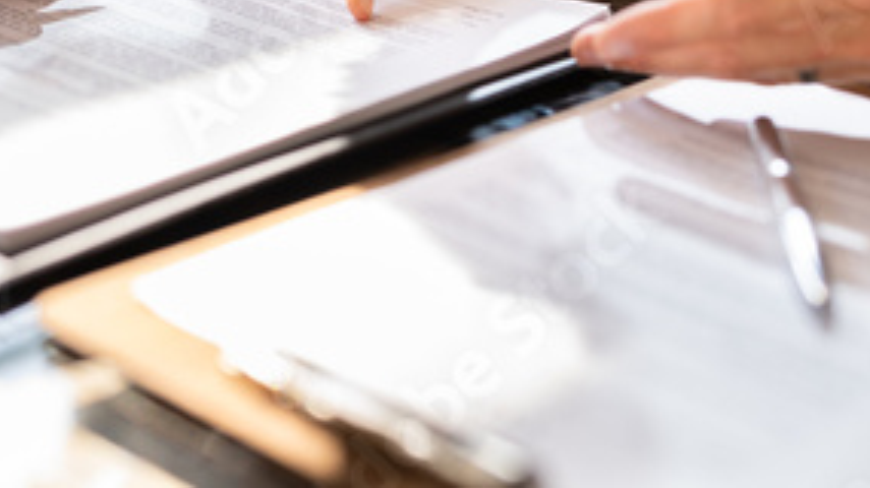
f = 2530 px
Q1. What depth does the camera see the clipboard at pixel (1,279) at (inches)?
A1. 30.6 inches.

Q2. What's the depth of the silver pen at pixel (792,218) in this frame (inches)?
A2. 31.3 inches.

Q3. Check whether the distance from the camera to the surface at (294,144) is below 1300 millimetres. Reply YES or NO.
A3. YES.

